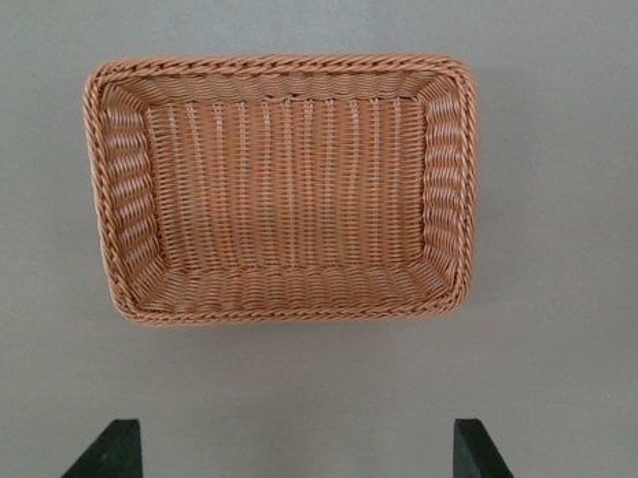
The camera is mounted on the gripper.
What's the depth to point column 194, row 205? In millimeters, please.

approx. 537 millimeters

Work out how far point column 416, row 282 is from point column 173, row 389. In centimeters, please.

approx. 29.0 centimeters

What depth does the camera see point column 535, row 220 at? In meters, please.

approx. 0.554 meters

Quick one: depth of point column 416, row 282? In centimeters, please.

approx. 53.9 centimeters

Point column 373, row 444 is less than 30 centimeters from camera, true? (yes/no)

no

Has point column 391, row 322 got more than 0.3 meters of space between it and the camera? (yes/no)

yes

